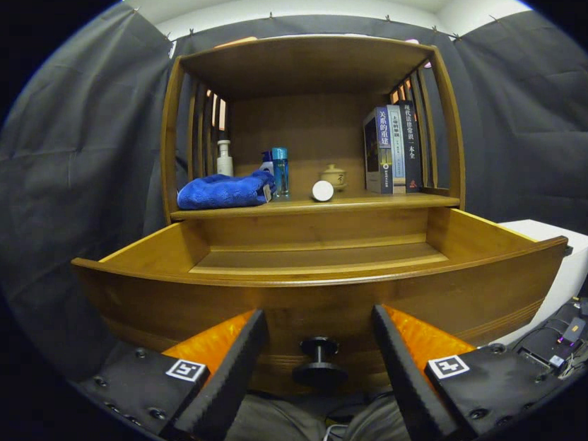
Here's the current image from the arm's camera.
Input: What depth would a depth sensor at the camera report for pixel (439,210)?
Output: 40.2 cm.
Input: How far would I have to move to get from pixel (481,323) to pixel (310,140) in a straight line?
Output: 71.3 cm.
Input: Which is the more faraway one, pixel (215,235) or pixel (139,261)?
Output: Pixel (215,235).
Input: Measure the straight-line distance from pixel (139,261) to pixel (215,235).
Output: 24.6 cm.
